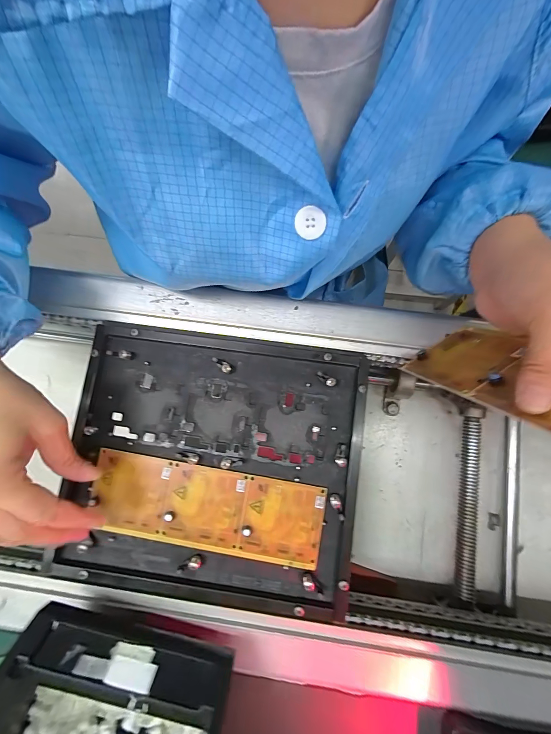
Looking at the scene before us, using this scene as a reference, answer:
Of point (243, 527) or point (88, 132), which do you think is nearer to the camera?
point (88, 132)

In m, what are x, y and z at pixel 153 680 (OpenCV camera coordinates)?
(-0.085, 0.219, 0.213)

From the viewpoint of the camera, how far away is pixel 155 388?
1.003ft

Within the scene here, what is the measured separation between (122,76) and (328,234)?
0.427 feet

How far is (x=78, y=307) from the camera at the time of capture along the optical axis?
0.305m

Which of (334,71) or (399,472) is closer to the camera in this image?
(334,71)

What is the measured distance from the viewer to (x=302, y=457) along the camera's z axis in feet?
0.951

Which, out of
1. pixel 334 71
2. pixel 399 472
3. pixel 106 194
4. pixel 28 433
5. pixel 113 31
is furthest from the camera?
pixel 399 472

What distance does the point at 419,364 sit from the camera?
0.265 meters

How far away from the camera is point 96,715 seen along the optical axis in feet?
0.790

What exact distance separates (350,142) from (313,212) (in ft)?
0.133

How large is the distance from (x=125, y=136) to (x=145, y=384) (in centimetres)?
20.4

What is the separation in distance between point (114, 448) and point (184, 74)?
0.285 metres

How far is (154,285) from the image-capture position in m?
0.309

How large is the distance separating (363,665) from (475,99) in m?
0.427

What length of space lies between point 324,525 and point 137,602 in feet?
0.592

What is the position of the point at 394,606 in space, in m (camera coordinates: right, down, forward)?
(0.116, 0.234, 0.298)

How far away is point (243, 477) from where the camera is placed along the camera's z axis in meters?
0.283

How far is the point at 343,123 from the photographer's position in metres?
0.180

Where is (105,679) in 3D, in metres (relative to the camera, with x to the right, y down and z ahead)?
(-0.117, 0.214, 0.209)

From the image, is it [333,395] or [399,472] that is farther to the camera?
[399,472]

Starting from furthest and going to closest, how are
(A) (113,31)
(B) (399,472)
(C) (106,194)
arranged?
(B) (399,472) > (C) (106,194) > (A) (113,31)

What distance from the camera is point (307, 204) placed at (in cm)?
19.0
